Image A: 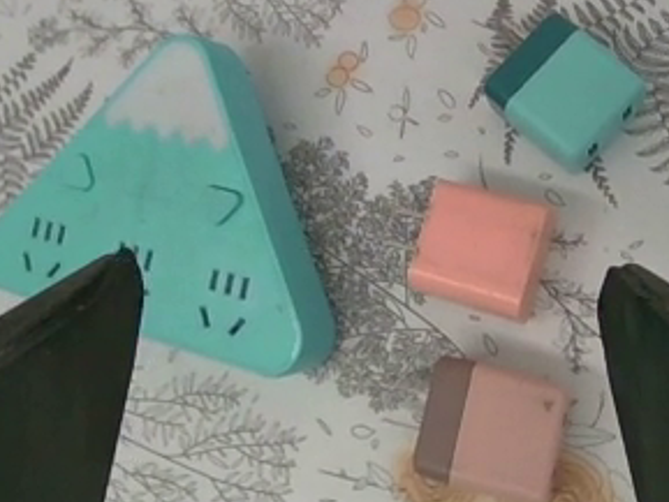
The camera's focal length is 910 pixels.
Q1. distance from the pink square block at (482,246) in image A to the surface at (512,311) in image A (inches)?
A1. 1.0

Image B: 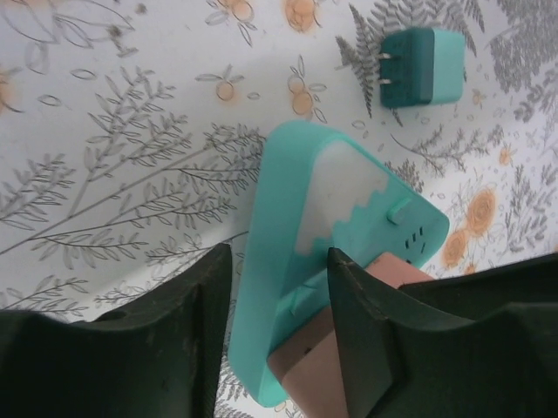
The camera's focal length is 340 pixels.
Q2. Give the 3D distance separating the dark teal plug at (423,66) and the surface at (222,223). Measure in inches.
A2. 5.3

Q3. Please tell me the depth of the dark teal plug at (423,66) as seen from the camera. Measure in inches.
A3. 7.1

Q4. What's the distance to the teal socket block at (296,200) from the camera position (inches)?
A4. 5.3

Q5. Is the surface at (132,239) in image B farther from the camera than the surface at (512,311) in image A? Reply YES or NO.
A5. NO.

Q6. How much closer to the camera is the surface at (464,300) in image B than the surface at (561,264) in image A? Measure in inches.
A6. 7.8

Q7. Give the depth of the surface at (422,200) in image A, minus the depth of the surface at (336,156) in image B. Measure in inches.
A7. 8.7

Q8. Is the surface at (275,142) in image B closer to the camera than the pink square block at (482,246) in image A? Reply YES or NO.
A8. YES.

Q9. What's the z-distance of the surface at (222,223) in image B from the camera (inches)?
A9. 6.6

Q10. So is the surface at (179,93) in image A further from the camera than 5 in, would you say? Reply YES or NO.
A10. YES.

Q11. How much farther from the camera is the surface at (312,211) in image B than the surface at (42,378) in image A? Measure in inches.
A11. 1.0

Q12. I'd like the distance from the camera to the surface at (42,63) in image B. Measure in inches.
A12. 4.8

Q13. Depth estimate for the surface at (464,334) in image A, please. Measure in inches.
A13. 13.3

